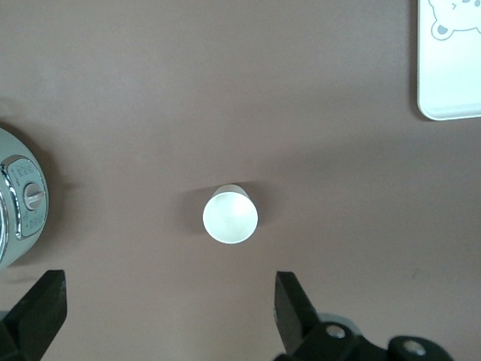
[INFO] the cup aperture needed: 7.6 cm
[INFO] the cup observed depth: 49.5 cm
